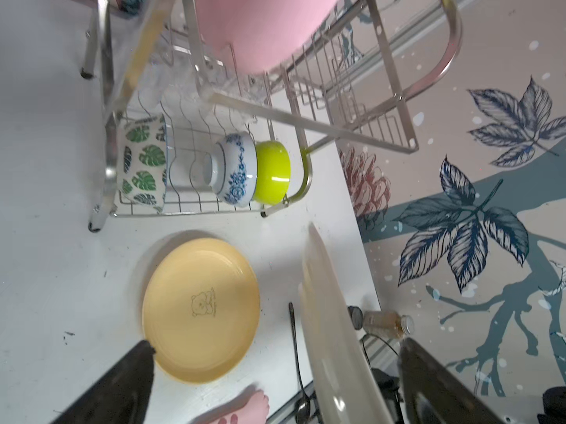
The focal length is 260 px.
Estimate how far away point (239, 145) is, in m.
0.386
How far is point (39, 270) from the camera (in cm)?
31.9
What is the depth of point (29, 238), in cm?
32.1
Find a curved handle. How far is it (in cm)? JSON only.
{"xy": [250, 416], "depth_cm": 41.6}
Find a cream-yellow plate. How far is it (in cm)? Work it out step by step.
Location: (201, 305)
Opposite edges: (143, 303), (258, 317)
Apparent size = √((258 - 143)² + (317 - 303)²) = 116 px
Real size ≈ 19.3 cm
Depth = focal length × real size / apparent size = 260 × 19.3 / 116 = 43.3 cm
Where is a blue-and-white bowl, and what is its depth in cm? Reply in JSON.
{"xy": [229, 169], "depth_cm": 38.1}
